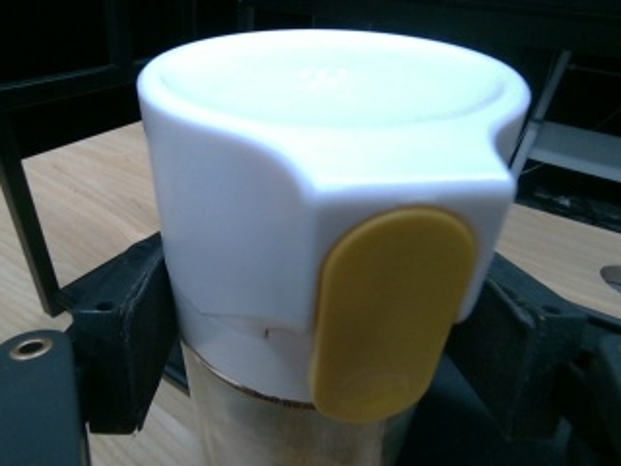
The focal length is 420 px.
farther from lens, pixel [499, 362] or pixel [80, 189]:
pixel [80, 189]
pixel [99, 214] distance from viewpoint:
32.4 cm
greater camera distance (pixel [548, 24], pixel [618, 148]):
pixel [618, 148]
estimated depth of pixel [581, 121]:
177.2 cm
